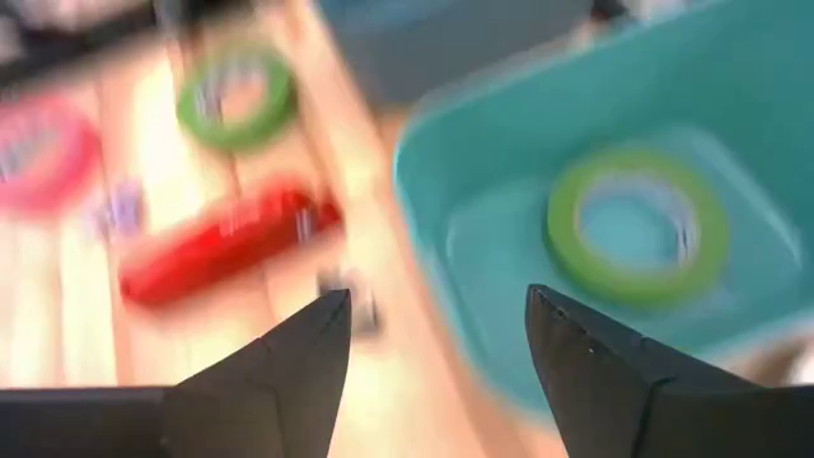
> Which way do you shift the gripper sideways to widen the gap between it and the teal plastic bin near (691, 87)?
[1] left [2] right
1
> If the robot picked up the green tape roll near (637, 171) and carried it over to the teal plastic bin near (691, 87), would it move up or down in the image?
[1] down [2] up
2
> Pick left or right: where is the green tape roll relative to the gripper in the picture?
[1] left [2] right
2
